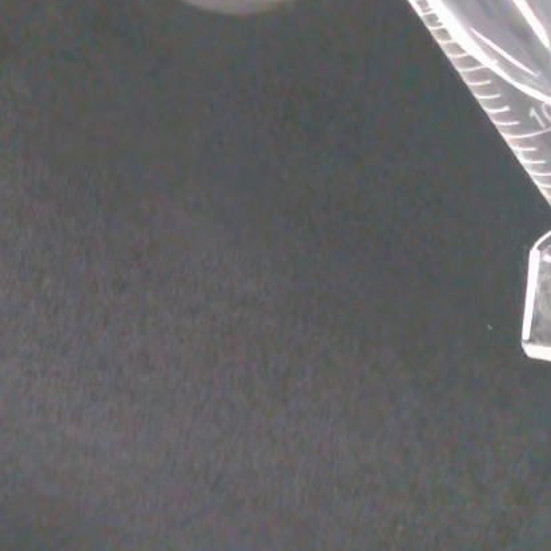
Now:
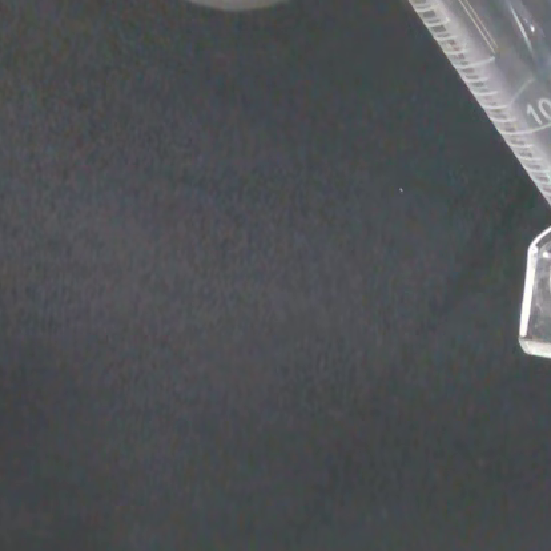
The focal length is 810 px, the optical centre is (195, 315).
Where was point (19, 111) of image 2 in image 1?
[79, 224]
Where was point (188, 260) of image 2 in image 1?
[246, 391]
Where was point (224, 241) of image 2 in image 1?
[286, 372]
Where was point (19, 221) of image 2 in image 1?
[70, 337]
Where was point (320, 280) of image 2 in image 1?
[395, 424]
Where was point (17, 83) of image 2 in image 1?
[80, 196]
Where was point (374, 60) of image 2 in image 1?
[454, 184]
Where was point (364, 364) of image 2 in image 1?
[450, 532]
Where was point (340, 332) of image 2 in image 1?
[420, 489]
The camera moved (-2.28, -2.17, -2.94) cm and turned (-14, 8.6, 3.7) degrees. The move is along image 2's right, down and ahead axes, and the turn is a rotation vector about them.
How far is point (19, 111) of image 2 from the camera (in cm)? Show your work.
In image 1: (79, 224)
Lens distortion: small
Without the rotation = (79, 224) rotated by (14, -8.6, -3.7) degrees = (-74, 19)
Parallax in x = -74 − 19 = -93 px
Pixels from centre = -74 − 195 = -269 px
Depth = (focal length × move right − pixels from centre × move ahead) / parallax = (810 × (-2.28) − (-269) × (-2.94)) / (-93) = (-1846.8 − 790.86) / (-93) = -2637.66 / (-93) = 28.4 cm
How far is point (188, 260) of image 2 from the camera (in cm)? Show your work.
In image 1: (246, 391)
Lens distortion: small
Without the rotation = (246, 391) rotated by (14, -8.6, -3.7) degrees = (122, 192)
Parallax in y = 192 − 260 = -68 px
Pixels from centre = 192 − 315 = -123 px
Depth = (focal length × move down − pixels from centre × move ahead) / parallax = (810 × (-2.17) − (-123) × (-2.94)) / (-68) = (-1757.7 − 361.62) / (-68) = -2119.32 / (-68) = 31.2 cm
